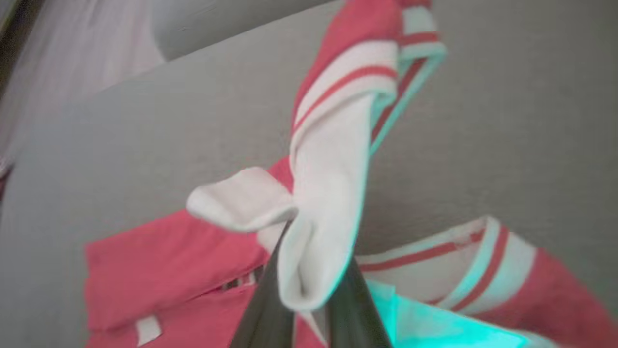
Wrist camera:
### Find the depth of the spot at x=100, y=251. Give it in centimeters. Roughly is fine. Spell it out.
twenty-seven centimetres

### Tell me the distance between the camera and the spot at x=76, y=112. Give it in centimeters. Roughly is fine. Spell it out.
forty centimetres

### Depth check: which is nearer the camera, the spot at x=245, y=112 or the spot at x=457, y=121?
the spot at x=457, y=121

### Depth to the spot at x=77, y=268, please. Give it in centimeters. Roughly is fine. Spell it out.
twenty-nine centimetres

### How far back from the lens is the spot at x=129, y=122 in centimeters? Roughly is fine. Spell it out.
thirty-three centimetres

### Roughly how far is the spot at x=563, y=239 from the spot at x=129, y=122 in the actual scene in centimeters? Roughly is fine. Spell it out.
forty-nine centimetres

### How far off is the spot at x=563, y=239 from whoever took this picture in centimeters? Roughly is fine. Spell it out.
seventeen centimetres

